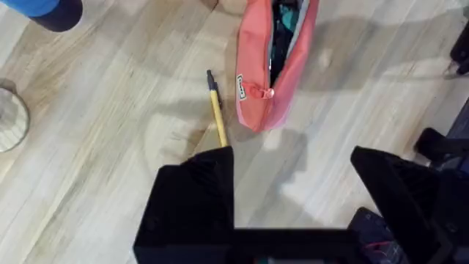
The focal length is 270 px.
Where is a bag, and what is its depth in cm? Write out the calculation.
Location: (279, 20)
Opposite edges: (237, 56), (302, 68)
Size in pixels = sqrt((302 - 237)**2 + (68 - 56)**2) = 66 px
Real size ~ 9.4 cm
Depth = focal length * real size / size in pixels = 270 * 9.4 / 66 = 38.5 cm
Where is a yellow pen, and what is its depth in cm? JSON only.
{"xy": [212, 84], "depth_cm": 42.4}
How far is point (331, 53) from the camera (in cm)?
44.5
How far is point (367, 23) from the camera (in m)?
0.448
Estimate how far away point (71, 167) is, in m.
0.420
